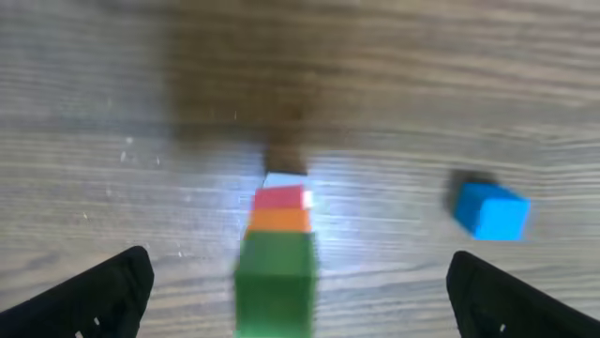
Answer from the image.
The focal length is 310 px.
Question: A pointer held at the blue cube at pixel (492, 209) should indicate the green cube at pixel (276, 272). Which way in the image does it aim horizontally, left or right?
[A] left
[B] right
Answer: A

Question: Setting something down next to the blue cube at pixel (492, 209) but not between the blue cube at pixel (492, 209) and the green cube at pixel (276, 272), which side of the blue cube at pixel (492, 209) should it go, left or right?
[A] left
[B] right
Answer: B

